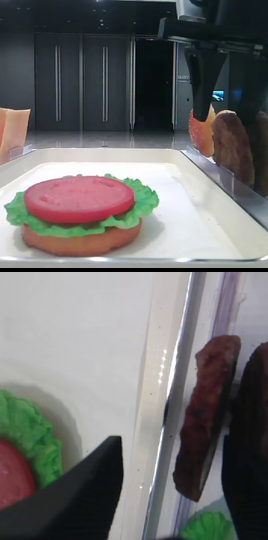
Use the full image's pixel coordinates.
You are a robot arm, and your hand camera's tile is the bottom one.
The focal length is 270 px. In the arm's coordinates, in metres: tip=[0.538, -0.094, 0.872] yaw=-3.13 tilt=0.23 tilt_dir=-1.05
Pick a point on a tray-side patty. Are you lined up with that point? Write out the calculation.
Tray-side patty: at (208, 417)
Spot straight below the gripper: (172, 453)
Gap right in the picture: about 0.015 m
Gap up in the picture: about 0.019 m
Picture right, in the arm's axes = (cos(yaw), sin(yaw)) = (cos(-3.13), sin(-3.13)) = (-1.000, -0.012)
Picture up, in the arm's axes = (-sin(yaw), cos(yaw)) = (0.012, -1.000)
Move = gap right * picture right + gap up * picture up = 0.015 * (-1.000, -0.012) + 0.019 * (0.012, -1.000) = (-0.015, -0.019) m
Goal = tip + move = (0.538, -0.094) + (-0.015, -0.019) = (0.523, -0.113) m
Length of the move = sqrt((-0.015)^2 + (-0.019)^2) = 0.024 m
Lined up (within 0.02 m)? 0.024 >= 0.02, so no
